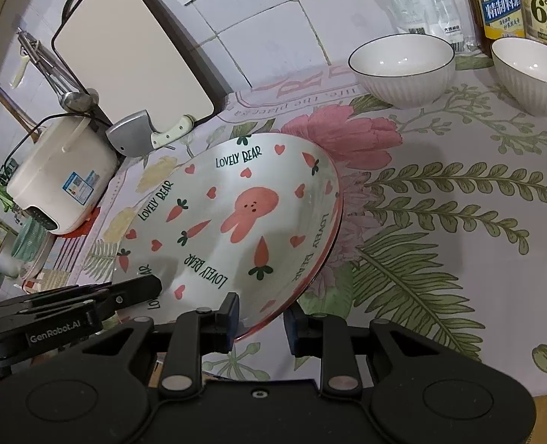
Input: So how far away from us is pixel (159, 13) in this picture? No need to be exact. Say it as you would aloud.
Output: Thirteen inches
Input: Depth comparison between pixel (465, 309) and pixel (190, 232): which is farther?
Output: Pixel (190, 232)
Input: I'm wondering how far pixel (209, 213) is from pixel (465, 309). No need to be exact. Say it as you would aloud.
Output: Eight inches
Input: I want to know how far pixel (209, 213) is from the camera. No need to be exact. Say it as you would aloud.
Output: Nine inches
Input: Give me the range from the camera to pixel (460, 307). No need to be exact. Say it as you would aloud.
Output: Six inches
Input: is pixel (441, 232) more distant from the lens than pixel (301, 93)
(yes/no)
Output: No
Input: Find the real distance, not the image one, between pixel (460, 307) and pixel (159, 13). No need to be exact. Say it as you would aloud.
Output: Twenty-one inches
